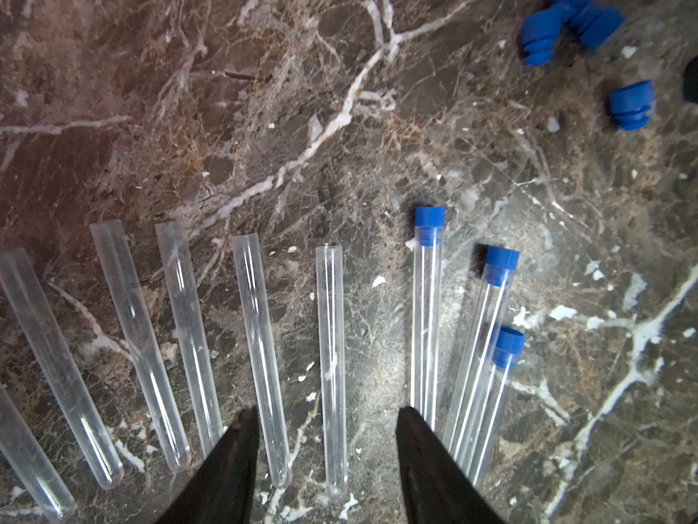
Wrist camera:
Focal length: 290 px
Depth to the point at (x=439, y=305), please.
~0.181 metres

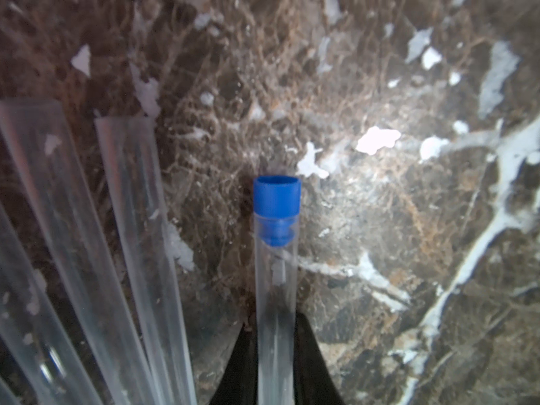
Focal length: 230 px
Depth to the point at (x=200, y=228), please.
~0.087 metres

